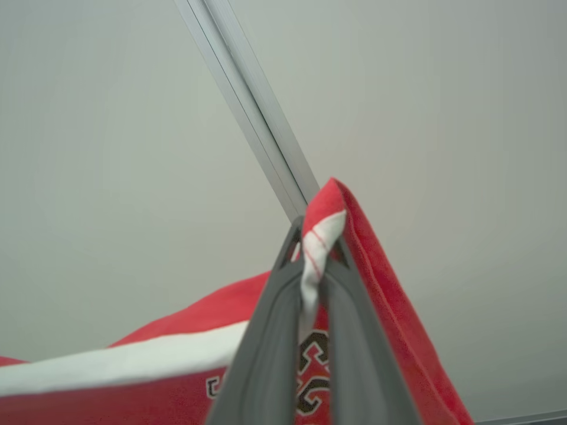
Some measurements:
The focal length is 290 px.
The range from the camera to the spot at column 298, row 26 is 375 millimeters.
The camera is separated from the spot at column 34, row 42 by 503 millimeters.
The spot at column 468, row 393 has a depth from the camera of 465 millimeters.
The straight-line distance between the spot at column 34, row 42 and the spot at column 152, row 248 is 394 millimeters.
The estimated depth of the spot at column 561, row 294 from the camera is 369 millimeters.
